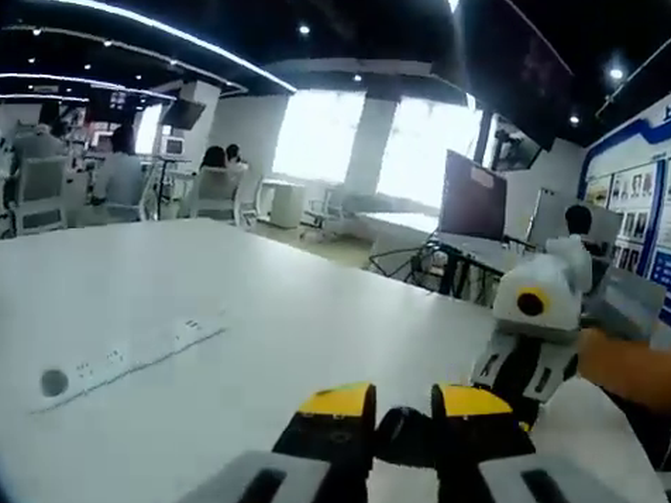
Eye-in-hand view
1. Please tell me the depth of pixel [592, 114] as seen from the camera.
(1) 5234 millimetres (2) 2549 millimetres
2
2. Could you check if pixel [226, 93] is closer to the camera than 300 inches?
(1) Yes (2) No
1
